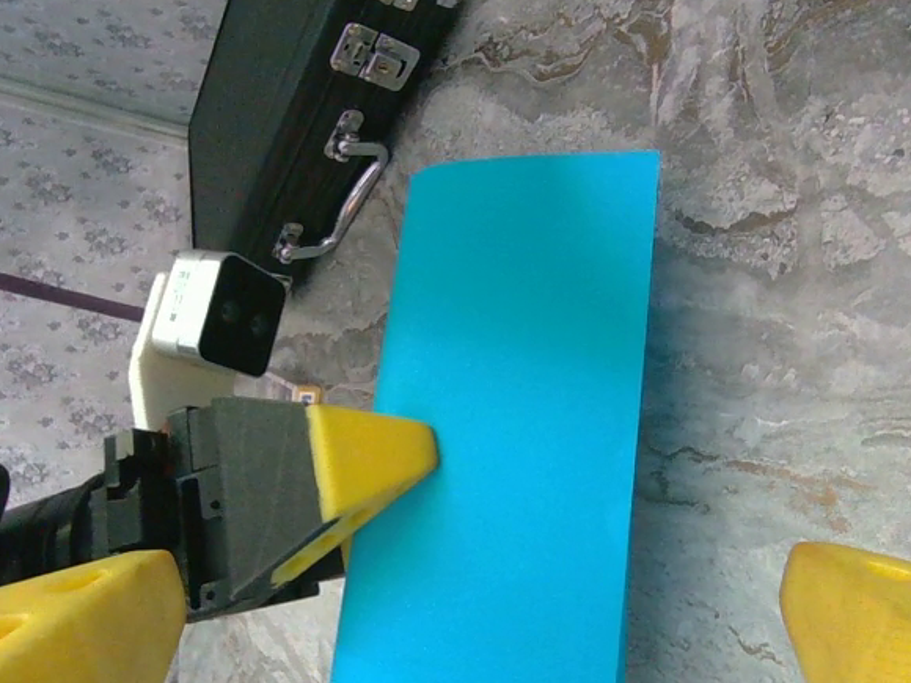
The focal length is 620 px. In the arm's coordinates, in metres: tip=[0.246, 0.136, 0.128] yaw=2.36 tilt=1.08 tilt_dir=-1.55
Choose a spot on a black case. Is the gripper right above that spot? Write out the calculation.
Black case: at (322, 52)
Where the gripper would land: (833, 528)
Offset right in the picture ~ -0.180 m
Offset up in the picture ~ 0.227 m
Picture right, in the arm's axes = (cos(yaw), sin(yaw)) = (cos(2.36), sin(2.36)) = (-0.710, 0.704)
Picture up, in the arm's axes = (-sin(yaw), cos(yaw)) = (-0.704, -0.710)
Move = offset right * picture right + offset up * picture up = -0.180 * (-0.710, 0.704) + 0.227 * (-0.704, -0.710) = (-0.032, -0.288) m
New position = tip + move = (0.246, 0.136) + (-0.032, -0.288) = (0.214, -0.152) m
Length of the move = sqrt((-0.032)**2 + (-0.288)**2) = 0.290 m
Lined up (within 0.02 m)? 0.290 >= 0.02, so no
